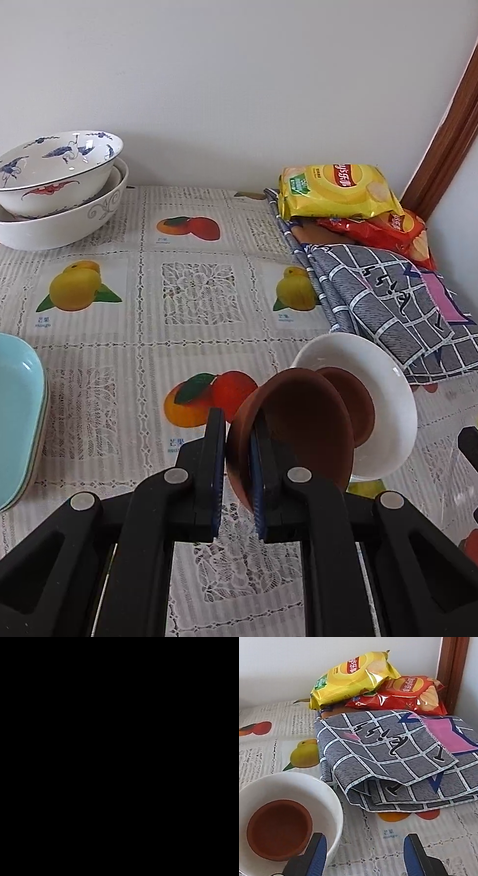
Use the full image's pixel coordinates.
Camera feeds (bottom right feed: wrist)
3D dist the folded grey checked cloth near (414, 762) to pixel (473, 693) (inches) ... 14
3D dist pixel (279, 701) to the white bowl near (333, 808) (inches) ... 16
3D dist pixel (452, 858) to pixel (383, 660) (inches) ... 14
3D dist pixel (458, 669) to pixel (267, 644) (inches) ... 19
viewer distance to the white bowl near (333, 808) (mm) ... 206
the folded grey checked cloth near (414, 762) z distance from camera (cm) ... 30
